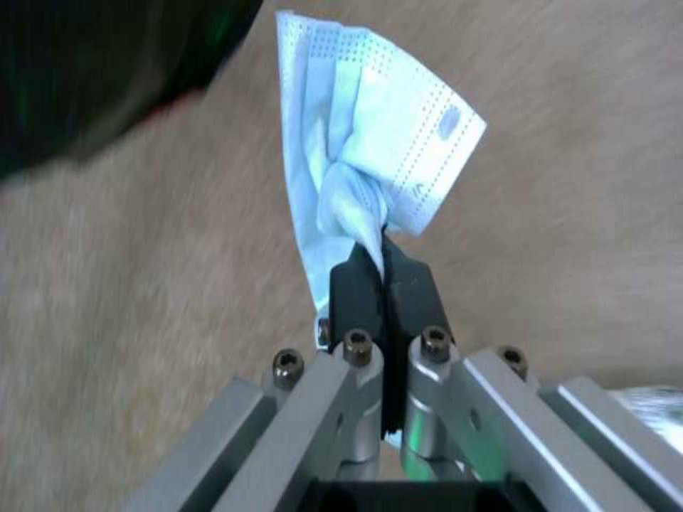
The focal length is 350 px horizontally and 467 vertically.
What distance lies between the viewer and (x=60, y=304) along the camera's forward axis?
1.364 feet

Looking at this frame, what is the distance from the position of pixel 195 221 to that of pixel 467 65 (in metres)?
0.283

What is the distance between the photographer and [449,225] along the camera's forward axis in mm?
280

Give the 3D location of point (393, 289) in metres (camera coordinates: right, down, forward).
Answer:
(0.017, 0.007, 0.110)

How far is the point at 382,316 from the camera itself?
0.343ft

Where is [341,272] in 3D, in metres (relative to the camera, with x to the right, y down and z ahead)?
(0.001, 0.003, 0.117)

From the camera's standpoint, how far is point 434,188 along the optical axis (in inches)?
4.72

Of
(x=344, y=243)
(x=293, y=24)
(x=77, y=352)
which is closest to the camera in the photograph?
(x=293, y=24)

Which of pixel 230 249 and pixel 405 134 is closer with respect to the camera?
pixel 405 134

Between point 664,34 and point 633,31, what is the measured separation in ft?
0.059

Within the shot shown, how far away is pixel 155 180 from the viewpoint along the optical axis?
0.383 meters

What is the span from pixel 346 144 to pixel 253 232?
0.762 ft

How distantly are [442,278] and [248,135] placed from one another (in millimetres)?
216

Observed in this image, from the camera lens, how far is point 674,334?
229 mm

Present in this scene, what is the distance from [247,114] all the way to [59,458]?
364 millimetres

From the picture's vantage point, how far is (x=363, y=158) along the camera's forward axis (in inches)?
4.76

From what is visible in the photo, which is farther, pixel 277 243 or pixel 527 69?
pixel 277 243

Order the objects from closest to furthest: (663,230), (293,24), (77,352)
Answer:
(293,24) → (663,230) → (77,352)

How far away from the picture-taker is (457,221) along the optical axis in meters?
0.278

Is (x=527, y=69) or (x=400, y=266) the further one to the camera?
(x=527, y=69)

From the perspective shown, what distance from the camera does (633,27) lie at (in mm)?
251

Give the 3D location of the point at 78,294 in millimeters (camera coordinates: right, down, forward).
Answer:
(-309, 31, 408)
